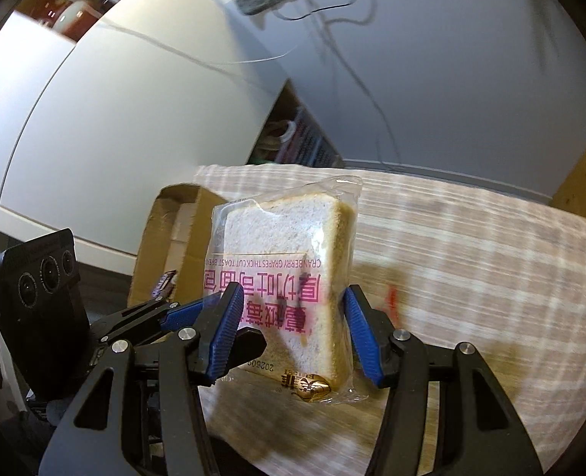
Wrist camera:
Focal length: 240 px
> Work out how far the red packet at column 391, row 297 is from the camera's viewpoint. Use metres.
0.190 m
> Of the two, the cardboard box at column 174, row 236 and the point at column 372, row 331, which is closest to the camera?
the point at column 372, row 331
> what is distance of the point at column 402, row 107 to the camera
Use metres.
0.545 m
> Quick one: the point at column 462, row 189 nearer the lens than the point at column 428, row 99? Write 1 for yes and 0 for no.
1
